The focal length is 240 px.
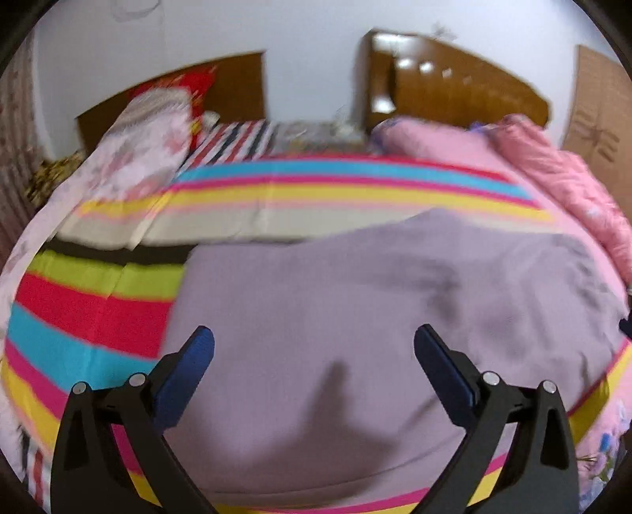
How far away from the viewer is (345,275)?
8.59 inches

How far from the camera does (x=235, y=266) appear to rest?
211 millimetres

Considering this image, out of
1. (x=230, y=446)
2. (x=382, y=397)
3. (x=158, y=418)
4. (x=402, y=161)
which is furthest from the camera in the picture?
(x=402, y=161)

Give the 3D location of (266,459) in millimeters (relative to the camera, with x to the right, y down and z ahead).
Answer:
(-30, 127, 115)

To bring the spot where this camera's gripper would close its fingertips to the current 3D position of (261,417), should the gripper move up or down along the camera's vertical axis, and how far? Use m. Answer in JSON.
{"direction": "down", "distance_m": 0.070}

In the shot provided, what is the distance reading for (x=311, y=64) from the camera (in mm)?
1061

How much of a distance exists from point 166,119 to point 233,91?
1.651 ft

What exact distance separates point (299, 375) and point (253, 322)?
0.053m

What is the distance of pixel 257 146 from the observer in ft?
3.182

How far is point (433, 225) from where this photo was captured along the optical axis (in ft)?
0.877

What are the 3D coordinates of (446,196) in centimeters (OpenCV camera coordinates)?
(22.1, -10.5, 35.4)

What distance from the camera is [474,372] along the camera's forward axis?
65 millimetres

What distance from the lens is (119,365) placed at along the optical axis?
15.1 cm

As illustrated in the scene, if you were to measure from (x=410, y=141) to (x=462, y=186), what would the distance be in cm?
64.6

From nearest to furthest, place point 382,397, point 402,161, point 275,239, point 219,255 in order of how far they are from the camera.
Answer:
point 382,397
point 219,255
point 275,239
point 402,161

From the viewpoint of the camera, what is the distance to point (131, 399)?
49mm

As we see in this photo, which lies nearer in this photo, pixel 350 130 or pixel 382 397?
pixel 382 397

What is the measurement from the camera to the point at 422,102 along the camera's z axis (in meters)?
1.089

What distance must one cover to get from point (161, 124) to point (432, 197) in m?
1.077

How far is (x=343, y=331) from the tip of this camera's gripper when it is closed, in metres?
0.062

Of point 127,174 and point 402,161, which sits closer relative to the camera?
point 402,161

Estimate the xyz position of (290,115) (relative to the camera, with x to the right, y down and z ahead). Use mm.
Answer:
(-139, -871, 1283)

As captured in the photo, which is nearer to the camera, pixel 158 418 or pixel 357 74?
pixel 158 418

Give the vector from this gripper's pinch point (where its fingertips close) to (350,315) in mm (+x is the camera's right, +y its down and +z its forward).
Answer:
(30, 11, 63)

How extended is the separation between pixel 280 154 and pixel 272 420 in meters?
1.050

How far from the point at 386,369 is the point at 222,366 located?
0.120 metres

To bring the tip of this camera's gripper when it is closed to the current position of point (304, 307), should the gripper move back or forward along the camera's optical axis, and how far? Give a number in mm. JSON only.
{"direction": "forward", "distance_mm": 64}
